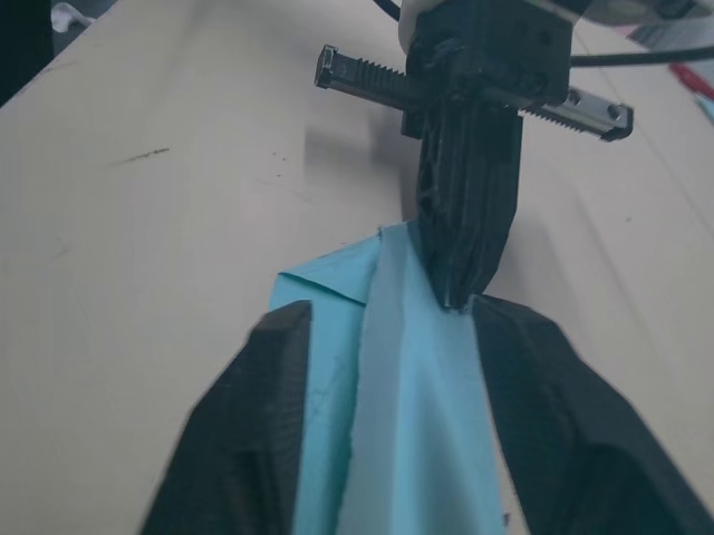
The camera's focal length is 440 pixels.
The z-distance from the camera to the spot at pixel (201, 139) is 17.1 cm.
Along the camera's viewing axis, the spot at pixel (406, 292) is 15.0 cm out.
In this photo, of the spot at pixel (708, 236) and the spot at pixel (388, 317), the one closer to the camera is the spot at pixel (388, 317).
The estimated depth of the paper near (413, 425) from the camera is 12.6 cm.
The spot at pixel (154, 79) is more remote from the camera than the spot at pixel (93, 273) by 5.3 cm.
The distance from the camera to the spot at pixel (432, 282) is 16.0 cm.
